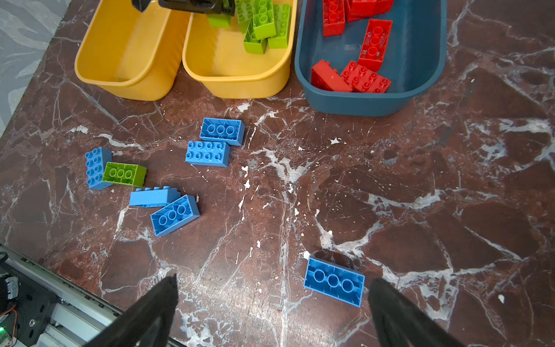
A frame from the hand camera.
(1) Please compute the straight-line distance between the point at (340, 64) and the point at (310, 181).
Options: 0.100 m | 0.321 m | 0.179 m | 0.056 m
Solution: 0.179 m
(2) If I'm looking through this camera, how far away is the blue lego located at (333, 281)?
Options: 0.234 m | 0.118 m
Solution: 0.234 m
(3) So how far away from us is the point at (340, 64) in this picture?
Options: 0.192 m | 0.480 m | 0.304 m
Solution: 0.304 m
(4) Depth of the point at (187, 162) from the viewer?
Options: 0.159 m | 0.326 m
Solution: 0.326 m
(5) What is the depth value of the point at (392, 67)?
Options: 0.184 m | 0.285 m | 0.119 m | 0.076 m
Solution: 0.285 m
(6) Measure how far the point at (187, 162) and the blue lego located at (333, 281) are from each other.
Options: 0.270 m | 1.228 m | 0.575 m
Solution: 0.270 m
